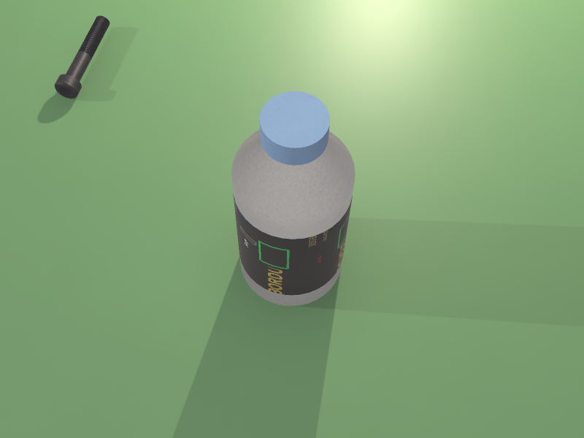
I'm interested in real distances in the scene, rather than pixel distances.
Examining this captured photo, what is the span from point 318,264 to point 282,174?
7.1cm

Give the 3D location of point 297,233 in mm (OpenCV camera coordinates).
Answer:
(3, 7, 356)

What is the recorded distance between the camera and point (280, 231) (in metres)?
0.355

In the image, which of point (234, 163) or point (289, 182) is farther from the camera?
point (234, 163)

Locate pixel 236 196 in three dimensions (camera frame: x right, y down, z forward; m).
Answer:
(-0.026, -0.010, 0.362)

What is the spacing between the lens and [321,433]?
39.5cm

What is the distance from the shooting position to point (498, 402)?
404mm

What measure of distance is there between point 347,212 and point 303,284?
55 mm

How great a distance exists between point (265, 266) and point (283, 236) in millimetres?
39

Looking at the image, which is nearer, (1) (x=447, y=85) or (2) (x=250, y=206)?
(2) (x=250, y=206)

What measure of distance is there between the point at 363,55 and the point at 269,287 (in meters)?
0.191

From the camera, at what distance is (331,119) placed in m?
0.493

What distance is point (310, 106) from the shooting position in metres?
0.331

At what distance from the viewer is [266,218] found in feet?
1.148

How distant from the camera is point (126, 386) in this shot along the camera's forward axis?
1.332ft

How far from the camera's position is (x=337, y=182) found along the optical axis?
349 millimetres

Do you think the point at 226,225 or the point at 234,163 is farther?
the point at 226,225
